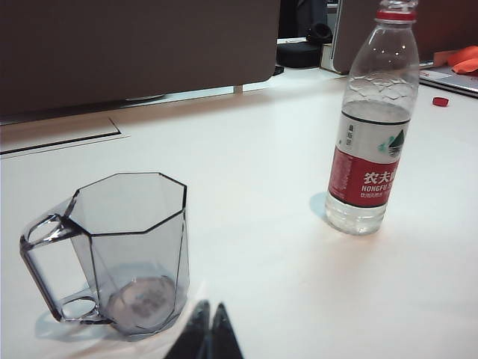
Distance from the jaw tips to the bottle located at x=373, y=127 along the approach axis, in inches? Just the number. 9.1
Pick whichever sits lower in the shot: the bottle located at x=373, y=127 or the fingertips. the fingertips
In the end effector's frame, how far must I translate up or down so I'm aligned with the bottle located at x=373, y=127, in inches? 1.1 down
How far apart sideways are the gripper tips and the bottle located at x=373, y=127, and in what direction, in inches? 4.9 right
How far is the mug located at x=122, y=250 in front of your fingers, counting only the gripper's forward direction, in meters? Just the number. 0.098
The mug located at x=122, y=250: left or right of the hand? left
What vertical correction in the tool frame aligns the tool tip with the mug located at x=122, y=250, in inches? 2.4 down
